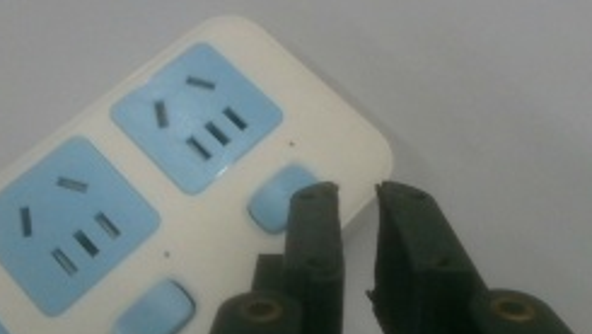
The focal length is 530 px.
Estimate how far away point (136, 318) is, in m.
0.120
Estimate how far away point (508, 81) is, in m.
0.187
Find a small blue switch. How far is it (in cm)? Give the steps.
Pixel: (271, 199)
Edges: (258, 222), (308, 173)
Apparent span = √((308 - 258)² + (222 - 173)²) = 70 px
Actual span ≈ 1.8 cm
Distance from the camera = focal length × actual span / apparent span = 530 × 1.8 / 70 = 13.6 cm
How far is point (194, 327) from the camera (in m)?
0.121
